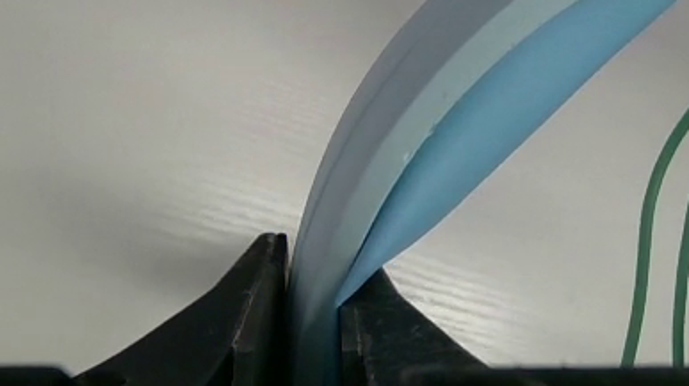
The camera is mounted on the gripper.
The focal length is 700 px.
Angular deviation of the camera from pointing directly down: 26°
